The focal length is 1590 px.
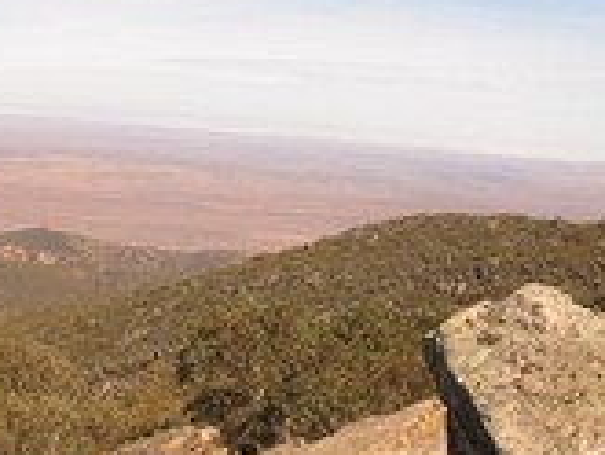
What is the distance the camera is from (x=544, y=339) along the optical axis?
11535 millimetres

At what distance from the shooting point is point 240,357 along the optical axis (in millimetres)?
48862

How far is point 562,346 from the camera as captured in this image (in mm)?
11407

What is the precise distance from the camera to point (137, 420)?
5118 centimetres

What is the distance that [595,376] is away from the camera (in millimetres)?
11109

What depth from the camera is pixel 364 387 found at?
43.4 m

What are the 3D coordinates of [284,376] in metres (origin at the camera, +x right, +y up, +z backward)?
(-0.37, -4.24, -46.41)

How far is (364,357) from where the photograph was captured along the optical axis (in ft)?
154

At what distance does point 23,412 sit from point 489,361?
122 ft

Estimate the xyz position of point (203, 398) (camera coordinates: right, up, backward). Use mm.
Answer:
(-2750, -5109, -49146)

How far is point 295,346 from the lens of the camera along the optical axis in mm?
48140

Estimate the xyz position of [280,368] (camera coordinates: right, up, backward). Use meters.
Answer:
(-0.48, -4.07, -46.85)

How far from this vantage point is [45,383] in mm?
61468
